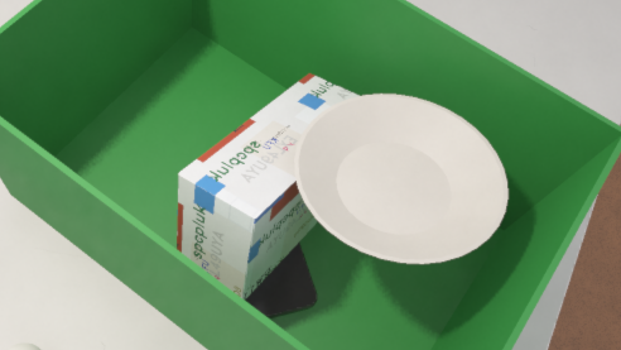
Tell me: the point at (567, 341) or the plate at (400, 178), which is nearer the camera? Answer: The plate at (400, 178).
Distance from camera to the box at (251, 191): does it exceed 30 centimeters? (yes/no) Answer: Yes.
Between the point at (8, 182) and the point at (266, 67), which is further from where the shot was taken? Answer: The point at (266, 67).
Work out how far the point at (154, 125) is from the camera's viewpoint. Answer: 56.3 centimeters.
